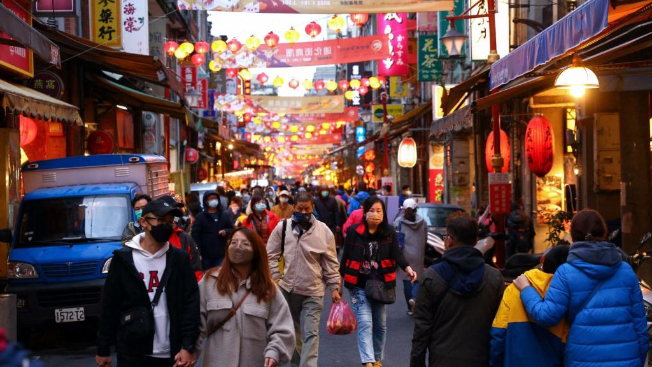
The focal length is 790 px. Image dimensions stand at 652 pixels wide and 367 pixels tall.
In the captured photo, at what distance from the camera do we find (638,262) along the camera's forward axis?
9570 millimetres

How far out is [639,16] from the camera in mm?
8039

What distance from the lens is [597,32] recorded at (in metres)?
7.68

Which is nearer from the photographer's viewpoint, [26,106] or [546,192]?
[26,106]

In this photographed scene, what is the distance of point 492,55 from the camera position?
53.9ft

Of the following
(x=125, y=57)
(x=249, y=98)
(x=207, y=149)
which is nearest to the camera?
(x=125, y=57)

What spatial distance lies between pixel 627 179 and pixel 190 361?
1092cm

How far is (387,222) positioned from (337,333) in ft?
4.79

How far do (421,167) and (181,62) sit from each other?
1298cm

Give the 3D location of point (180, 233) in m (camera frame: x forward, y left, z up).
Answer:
(9.24, 1.70, -0.58)

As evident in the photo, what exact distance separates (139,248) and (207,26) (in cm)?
6063

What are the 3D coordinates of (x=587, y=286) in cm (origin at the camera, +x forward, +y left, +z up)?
(507, -168, -66)

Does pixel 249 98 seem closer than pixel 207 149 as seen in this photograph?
Yes

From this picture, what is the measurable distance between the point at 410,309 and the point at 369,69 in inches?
2094

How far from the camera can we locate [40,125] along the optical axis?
734 inches

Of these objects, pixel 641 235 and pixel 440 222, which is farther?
pixel 440 222

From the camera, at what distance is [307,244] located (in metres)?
8.45

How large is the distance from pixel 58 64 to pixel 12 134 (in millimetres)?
2148

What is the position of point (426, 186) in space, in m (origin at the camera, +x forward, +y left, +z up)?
(39.03, -4.98, -0.14)

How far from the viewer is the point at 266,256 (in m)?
5.50

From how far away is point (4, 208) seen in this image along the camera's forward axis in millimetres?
13266

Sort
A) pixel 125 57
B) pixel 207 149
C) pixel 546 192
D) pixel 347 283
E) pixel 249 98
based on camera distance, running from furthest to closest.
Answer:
pixel 207 149 > pixel 249 98 > pixel 546 192 > pixel 125 57 > pixel 347 283

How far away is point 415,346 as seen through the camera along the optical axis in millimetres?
5512
